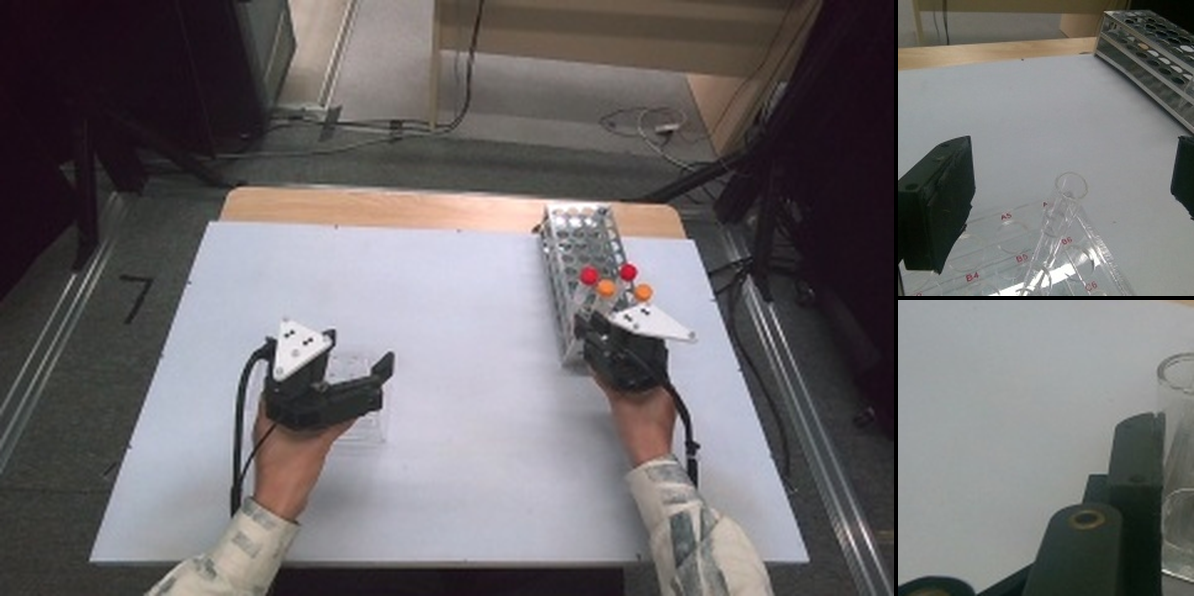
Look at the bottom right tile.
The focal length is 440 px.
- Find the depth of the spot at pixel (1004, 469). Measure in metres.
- Approx. 0.221 metres
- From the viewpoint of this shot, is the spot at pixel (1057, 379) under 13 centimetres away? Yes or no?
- No
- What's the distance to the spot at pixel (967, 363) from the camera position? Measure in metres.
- Approx. 0.283 metres
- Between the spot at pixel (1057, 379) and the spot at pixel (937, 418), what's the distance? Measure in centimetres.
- Approx. 6.8 centimetres
